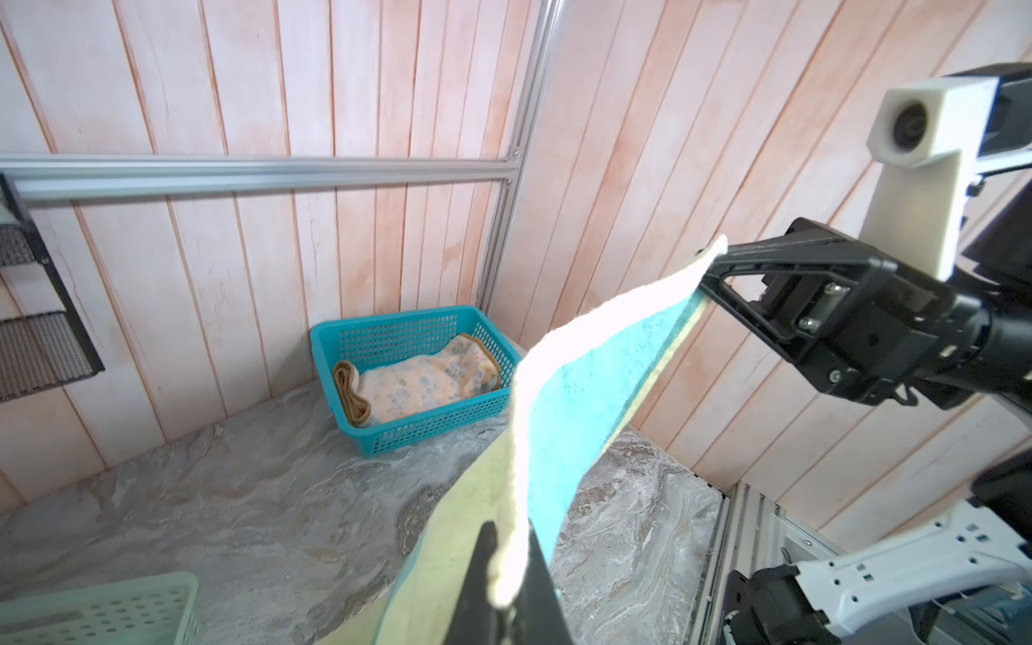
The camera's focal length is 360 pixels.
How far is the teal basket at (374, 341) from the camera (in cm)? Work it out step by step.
Real size ~ 35.2 cm
Opposite edges: (325, 395), (507, 341)
Size in pixels = sqrt((507 - 325)**2 + (395 - 341)**2) = 190 px
Depth = focal length * real size / size in pixels = 360 * 35.2 / 190 = 66.7 cm
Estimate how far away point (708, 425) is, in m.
0.780
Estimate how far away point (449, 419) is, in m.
0.636
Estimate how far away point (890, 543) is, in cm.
40.6
